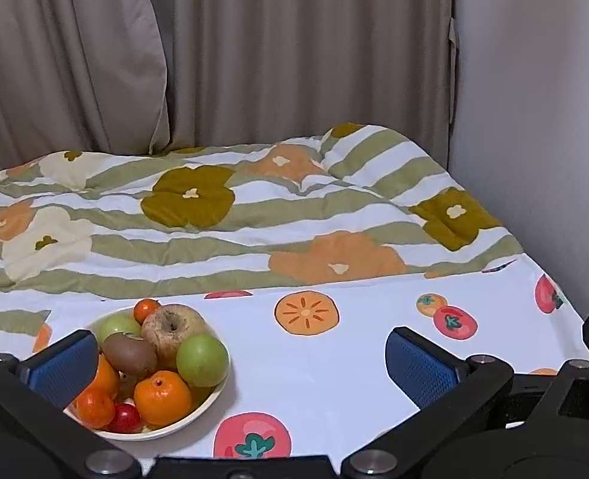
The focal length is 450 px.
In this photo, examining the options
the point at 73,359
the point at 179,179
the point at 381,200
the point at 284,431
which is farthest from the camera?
the point at 179,179

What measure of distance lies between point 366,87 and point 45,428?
162.1 centimetres

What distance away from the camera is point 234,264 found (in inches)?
37.12

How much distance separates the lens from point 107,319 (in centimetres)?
47.3

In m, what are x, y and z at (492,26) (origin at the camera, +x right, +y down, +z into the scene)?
(0.647, -0.664, 1.206)

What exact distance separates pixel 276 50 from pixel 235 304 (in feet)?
3.590

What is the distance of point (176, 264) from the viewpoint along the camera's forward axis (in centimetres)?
96.6

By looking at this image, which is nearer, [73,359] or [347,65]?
[73,359]

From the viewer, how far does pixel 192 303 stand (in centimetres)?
58.8

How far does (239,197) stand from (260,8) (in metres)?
0.696

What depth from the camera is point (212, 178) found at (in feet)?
3.853

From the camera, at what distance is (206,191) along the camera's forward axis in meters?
1.151

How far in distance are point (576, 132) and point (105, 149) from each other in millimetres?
1434

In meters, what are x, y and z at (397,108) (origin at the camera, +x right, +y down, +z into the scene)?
(0.393, -0.486, 1.599)

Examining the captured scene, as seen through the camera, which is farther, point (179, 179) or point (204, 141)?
point (204, 141)

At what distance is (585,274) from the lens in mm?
982

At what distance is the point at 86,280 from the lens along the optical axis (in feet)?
2.954

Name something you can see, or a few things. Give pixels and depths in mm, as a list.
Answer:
- brown apple (173, 329): 460 mm
- flowered striped quilt (159, 224): 1083 mm
- cream bowl (189, 419): 387 mm
- kiwi (129, 351): 407 mm
- white fruit-print cloth (339, 356): 506 mm
- small red fruit (125, 417): 388 mm
